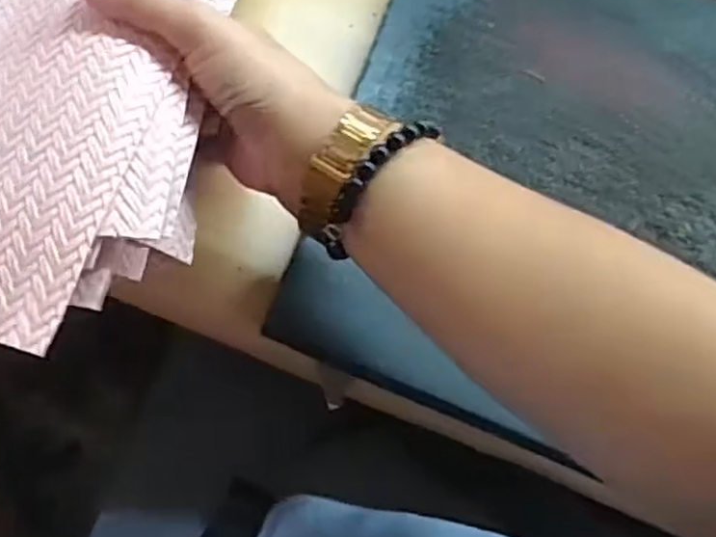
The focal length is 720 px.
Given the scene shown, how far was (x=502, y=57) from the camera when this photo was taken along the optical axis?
42.9cm

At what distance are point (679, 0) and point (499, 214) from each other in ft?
0.966

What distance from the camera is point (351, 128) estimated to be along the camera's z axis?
0.286 metres

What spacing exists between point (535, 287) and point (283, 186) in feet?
0.340

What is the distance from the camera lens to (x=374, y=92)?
0.404m

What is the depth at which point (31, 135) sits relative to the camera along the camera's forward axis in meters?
0.279

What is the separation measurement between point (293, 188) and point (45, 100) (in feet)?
0.372

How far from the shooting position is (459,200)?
0.925 ft

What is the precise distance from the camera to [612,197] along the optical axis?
1.382 feet

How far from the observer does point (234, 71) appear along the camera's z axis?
284 millimetres

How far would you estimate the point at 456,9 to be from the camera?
1.410 feet

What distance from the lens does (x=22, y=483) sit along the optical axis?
66.6 cm

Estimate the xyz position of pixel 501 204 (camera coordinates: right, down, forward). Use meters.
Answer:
(0.048, -0.025, 0.277)

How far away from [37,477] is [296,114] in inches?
21.48

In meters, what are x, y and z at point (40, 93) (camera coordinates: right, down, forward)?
(-0.138, -0.077, 0.285)

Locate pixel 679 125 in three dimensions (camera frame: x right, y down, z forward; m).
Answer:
(0.172, -0.083, 0.443)
